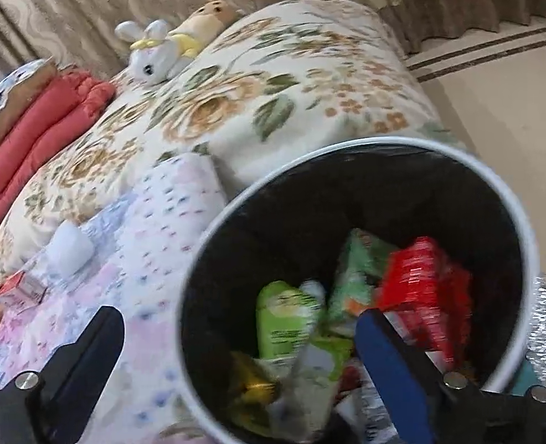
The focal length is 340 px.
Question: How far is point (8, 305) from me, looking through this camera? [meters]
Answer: Around 0.39 meters.

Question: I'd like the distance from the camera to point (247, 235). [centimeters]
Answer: Around 24 centimeters.

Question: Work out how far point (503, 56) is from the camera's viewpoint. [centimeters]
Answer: Around 103 centimeters.

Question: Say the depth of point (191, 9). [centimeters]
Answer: Around 127 centimeters.

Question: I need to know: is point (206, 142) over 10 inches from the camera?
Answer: Yes.

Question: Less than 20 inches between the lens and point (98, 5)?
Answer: No.

